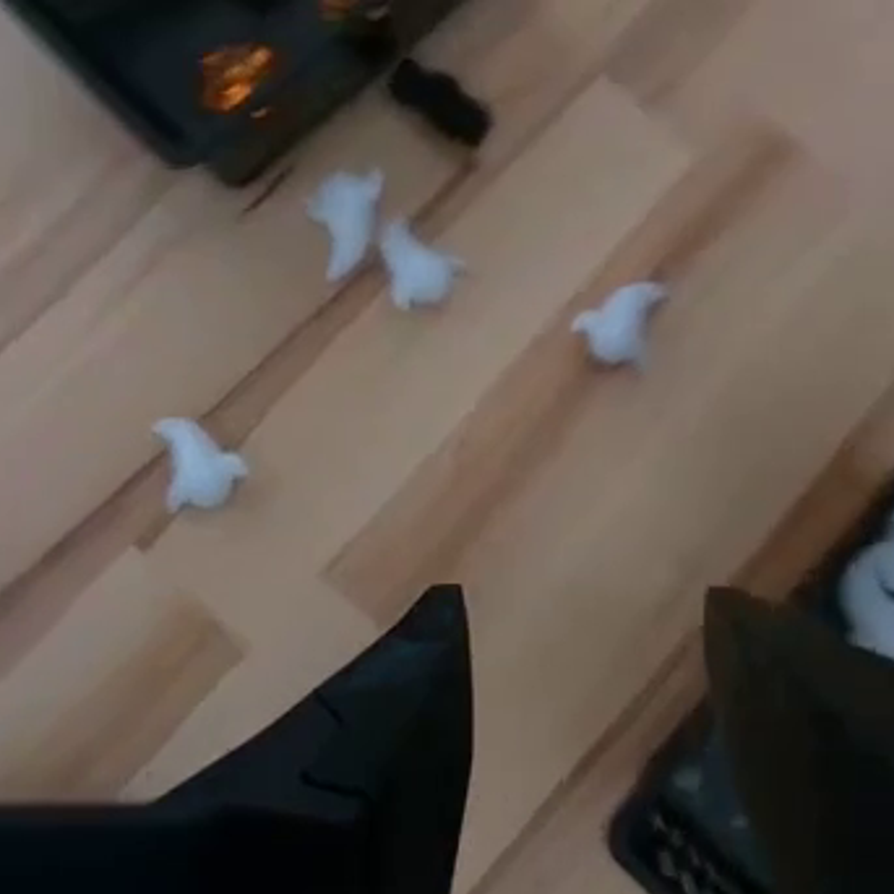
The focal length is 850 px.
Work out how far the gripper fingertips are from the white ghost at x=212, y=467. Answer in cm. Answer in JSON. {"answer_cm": 16.3}
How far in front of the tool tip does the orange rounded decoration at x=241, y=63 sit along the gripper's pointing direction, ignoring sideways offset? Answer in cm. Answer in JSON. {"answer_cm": 18.1}
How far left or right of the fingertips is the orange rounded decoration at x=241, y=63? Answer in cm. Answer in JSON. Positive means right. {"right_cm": -9.6}
